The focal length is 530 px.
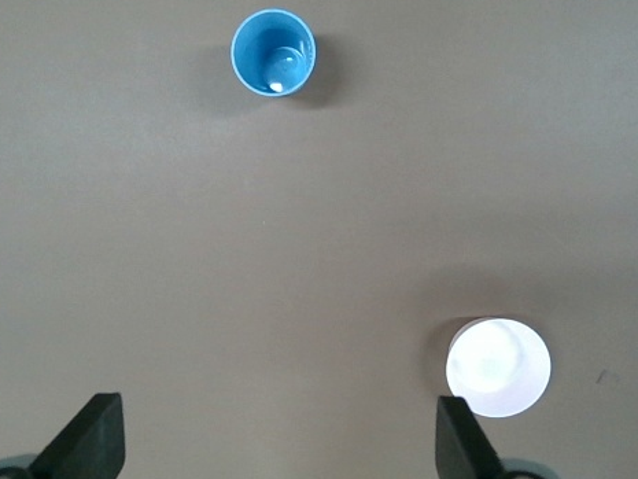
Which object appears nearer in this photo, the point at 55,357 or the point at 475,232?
the point at 475,232

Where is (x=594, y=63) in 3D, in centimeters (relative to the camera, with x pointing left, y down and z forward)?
(-31.2, -19.9, 59.6)

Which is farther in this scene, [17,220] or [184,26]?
[17,220]

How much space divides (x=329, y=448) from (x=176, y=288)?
0.915ft

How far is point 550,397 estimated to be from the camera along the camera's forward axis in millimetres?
657

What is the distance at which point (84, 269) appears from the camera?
0.655 m

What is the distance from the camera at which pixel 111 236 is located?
64.7 cm

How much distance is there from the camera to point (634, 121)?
0.604 meters

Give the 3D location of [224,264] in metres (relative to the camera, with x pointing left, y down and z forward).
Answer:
(0.115, 0.030, 0.647)

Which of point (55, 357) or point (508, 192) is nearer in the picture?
point (508, 192)

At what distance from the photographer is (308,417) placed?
67.3 centimetres

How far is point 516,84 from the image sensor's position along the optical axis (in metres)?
0.603

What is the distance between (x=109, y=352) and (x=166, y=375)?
79 millimetres

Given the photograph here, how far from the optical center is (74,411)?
2.244 feet

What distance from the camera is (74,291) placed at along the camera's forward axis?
25.97 inches

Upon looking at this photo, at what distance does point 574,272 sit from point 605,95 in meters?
0.207

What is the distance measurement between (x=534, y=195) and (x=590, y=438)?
1.024 ft

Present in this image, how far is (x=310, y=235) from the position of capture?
638mm

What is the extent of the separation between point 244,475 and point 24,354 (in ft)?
1.058

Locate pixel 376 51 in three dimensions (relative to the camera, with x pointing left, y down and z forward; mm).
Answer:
(-66, -215, 604)

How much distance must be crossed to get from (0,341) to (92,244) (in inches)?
7.07
